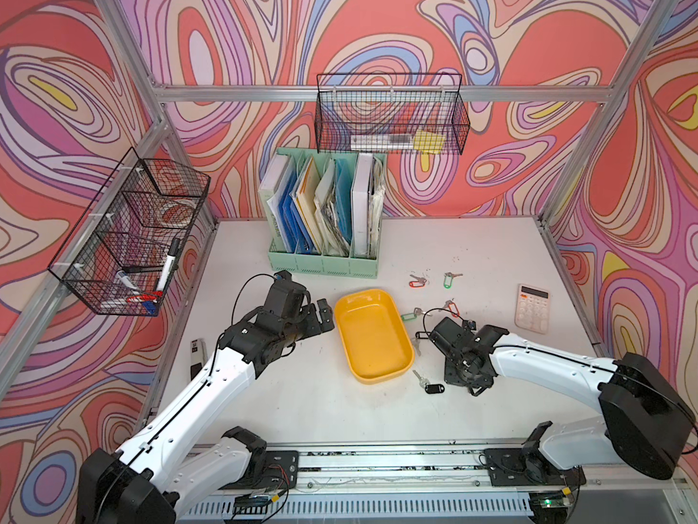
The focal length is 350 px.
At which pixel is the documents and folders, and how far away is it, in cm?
(317, 206), 94.6 cm
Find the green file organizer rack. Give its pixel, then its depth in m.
(279, 260), 1.047 m
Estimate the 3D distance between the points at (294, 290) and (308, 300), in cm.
3.9
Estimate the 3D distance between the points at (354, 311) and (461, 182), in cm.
55.7
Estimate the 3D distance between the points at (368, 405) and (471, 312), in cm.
39.4
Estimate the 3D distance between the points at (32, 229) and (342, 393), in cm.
69.3
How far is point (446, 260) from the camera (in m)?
1.120
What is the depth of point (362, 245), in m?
1.067
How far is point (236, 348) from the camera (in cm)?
53.6
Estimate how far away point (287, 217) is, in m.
0.971
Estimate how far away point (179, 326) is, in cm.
103.7
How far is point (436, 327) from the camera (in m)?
0.710
